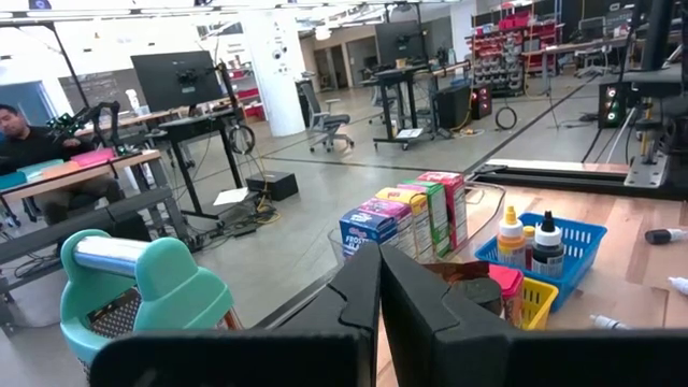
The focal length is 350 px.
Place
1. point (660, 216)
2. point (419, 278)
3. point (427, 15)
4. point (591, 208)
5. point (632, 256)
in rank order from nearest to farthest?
point (419, 278) → point (632, 256) → point (660, 216) → point (591, 208) → point (427, 15)

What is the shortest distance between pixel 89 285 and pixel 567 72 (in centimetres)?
522.1

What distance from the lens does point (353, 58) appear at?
15.736 feet

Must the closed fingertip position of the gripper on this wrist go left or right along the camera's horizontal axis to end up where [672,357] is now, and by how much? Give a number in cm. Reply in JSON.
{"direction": "right", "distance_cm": 2.3}

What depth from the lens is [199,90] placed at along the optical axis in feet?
4.738

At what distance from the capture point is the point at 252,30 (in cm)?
407.5

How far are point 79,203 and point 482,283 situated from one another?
249.9 cm

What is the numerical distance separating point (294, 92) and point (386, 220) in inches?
170.31

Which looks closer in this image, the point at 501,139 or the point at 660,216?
the point at 660,216

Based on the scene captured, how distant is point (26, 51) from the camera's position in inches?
125.19

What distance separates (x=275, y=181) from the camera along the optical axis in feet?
9.536

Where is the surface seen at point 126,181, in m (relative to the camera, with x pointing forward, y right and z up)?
(2.402, -1.534, 0.112)

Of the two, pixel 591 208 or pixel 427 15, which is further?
pixel 427 15

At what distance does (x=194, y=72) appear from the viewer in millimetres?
1422

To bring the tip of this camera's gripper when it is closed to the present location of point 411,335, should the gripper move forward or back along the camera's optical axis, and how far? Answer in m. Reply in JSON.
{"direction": "back", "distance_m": 0.038}

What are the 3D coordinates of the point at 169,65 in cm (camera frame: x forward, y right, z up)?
(140.9, -72.5, 53.9)

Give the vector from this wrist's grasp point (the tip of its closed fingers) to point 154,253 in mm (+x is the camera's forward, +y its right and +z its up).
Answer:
(91, -122, -13)

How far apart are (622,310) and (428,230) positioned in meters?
0.245

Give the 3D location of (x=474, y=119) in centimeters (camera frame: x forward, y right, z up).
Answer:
(407.3, 149.7, 90.7)

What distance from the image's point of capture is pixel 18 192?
134.8 cm

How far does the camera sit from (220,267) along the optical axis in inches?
82.50

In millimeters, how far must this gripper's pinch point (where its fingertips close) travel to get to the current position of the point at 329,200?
2597

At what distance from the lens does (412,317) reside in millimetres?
70

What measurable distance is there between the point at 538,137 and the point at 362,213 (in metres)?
3.202

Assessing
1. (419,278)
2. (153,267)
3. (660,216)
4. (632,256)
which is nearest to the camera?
(419,278)

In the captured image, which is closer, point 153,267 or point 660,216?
point 153,267

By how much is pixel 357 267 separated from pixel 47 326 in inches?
100.33
